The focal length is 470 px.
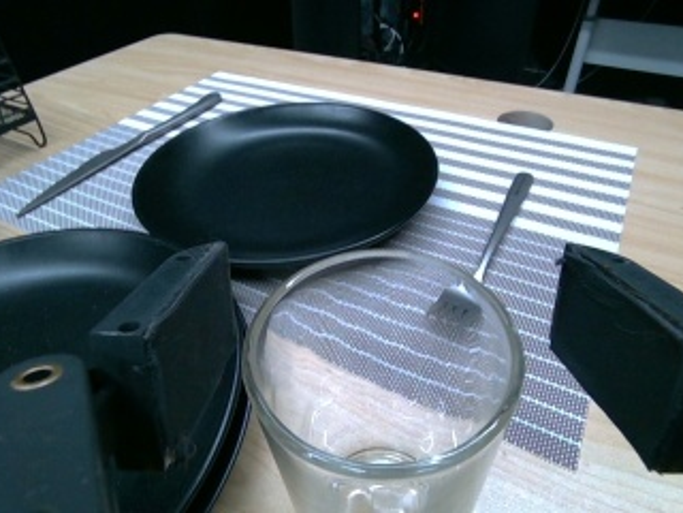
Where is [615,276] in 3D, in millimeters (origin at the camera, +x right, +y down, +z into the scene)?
(49, 4, 81)

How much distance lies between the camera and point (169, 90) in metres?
0.516

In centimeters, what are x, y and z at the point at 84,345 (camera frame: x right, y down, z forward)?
(-12.4, 4.3, 22.7)

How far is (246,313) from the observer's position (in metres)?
0.262

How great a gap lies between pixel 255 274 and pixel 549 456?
0.599 feet

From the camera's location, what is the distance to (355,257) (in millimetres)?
127

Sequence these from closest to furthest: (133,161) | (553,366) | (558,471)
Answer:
(558,471), (553,366), (133,161)

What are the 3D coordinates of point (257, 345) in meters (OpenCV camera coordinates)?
(-0.016, 0.017, 0.090)

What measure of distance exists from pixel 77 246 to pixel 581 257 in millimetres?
260

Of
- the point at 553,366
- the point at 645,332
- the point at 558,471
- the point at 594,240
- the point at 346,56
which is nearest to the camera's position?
the point at 645,332

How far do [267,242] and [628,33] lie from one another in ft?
5.424

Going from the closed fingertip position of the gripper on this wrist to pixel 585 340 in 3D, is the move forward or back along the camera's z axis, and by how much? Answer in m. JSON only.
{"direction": "back", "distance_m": 0.023}

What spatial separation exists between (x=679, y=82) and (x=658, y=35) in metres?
0.393

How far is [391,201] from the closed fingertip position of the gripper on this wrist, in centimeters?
20.5

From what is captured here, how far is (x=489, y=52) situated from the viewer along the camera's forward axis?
1.596 meters

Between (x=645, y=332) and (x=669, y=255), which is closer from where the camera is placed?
(x=645, y=332)

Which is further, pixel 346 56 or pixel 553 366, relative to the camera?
pixel 346 56

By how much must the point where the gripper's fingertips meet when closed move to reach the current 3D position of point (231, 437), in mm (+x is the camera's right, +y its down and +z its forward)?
(-54, 62, 66)

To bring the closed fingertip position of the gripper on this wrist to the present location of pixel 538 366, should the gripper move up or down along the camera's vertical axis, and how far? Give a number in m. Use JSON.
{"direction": "down", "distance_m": 0.047}

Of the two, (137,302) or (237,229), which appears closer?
(137,302)

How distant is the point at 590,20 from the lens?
1.458 m

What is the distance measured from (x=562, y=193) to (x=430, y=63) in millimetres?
1806

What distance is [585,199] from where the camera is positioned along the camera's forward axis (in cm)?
32.2

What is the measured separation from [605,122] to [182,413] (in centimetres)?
44.9

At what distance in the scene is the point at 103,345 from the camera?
67mm

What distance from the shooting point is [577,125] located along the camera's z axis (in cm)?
40.9

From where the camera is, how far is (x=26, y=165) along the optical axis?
1.331ft
